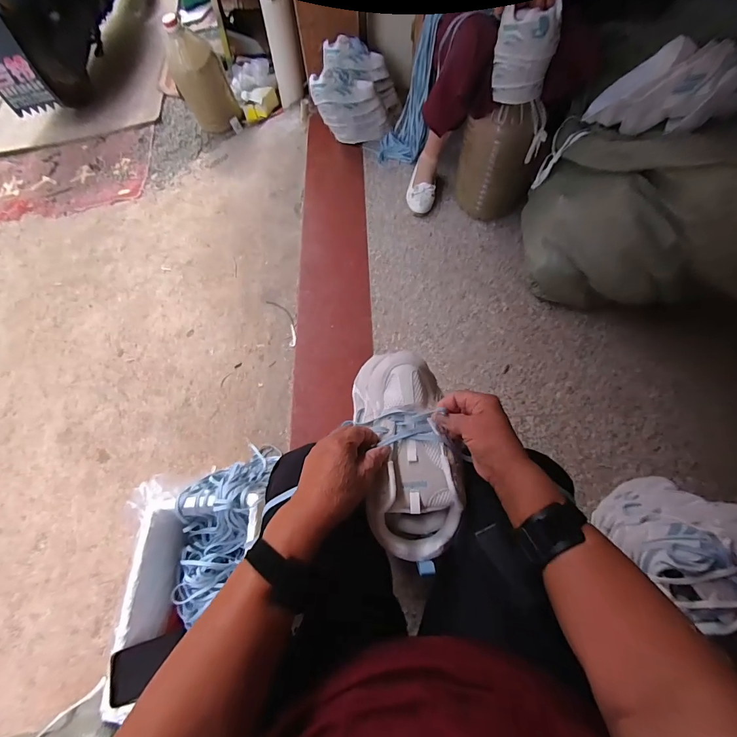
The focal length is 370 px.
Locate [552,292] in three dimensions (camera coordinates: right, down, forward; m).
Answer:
(0.501, -0.207, 1.012)

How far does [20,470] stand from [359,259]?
111.7cm

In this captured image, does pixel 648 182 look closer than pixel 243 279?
Yes

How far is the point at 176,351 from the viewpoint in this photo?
3.650 ft

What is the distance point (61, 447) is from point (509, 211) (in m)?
1.463

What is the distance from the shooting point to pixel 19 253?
4.452 ft

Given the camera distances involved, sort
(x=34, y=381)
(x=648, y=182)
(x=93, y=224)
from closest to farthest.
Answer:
(x=648, y=182) → (x=34, y=381) → (x=93, y=224)

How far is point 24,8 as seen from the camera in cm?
136.7

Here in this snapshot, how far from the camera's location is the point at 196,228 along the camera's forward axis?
131.7 centimetres

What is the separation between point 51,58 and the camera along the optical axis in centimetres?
148.9

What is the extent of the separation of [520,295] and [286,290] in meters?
0.693

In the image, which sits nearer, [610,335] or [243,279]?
[610,335]

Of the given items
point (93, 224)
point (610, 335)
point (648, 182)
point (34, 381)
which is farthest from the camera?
point (93, 224)

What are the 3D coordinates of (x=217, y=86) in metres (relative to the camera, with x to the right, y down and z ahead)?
(-0.586, -1.097, 1.446)

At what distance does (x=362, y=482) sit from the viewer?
37.5 centimetres

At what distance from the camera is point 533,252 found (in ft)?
3.308

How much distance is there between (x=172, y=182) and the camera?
1.467 metres

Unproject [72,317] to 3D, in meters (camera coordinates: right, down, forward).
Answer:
(-0.973, -0.169, 1.222)

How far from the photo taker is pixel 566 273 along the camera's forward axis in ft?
3.111

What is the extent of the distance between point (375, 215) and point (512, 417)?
30.38 inches

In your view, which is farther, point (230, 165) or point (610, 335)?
point (230, 165)

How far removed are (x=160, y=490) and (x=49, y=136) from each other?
1.776 m

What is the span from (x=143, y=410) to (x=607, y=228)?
126.3 cm
